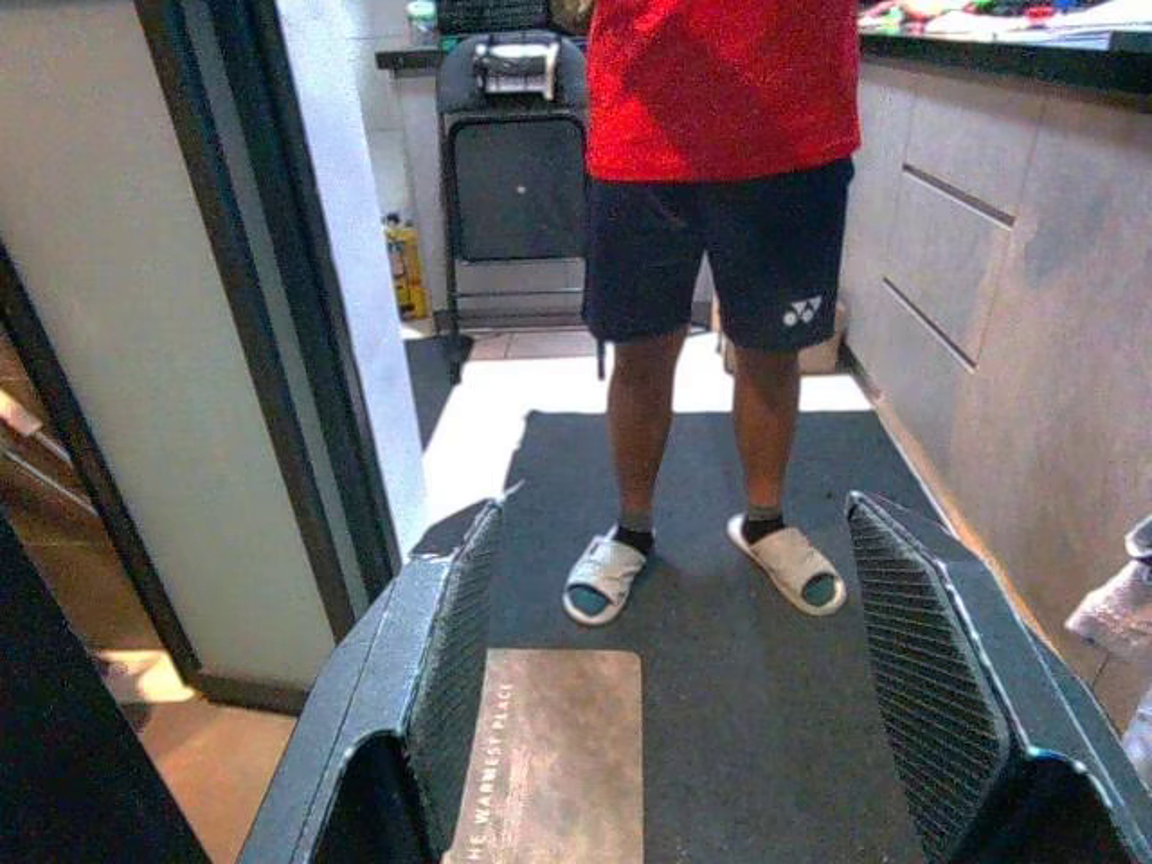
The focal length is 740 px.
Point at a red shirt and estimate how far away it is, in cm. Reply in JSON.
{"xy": [710, 89], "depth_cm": 86.8}
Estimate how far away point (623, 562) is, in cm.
124.8
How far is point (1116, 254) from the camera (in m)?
0.930
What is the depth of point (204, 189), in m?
0.698
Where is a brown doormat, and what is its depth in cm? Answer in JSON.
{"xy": [553, 791], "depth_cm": 96.1}
